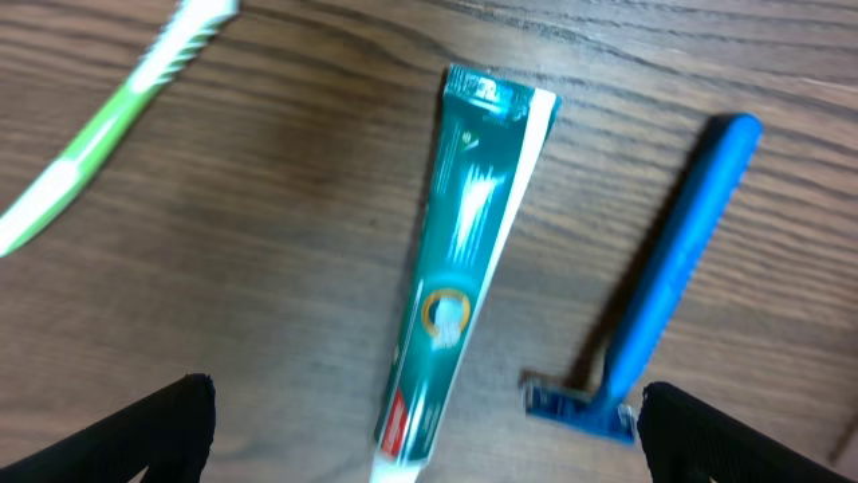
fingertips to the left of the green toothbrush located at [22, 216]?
Nope

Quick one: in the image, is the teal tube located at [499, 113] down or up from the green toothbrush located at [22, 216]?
up

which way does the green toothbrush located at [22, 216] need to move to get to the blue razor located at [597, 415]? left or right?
right

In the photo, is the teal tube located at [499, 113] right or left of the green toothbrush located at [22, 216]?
right

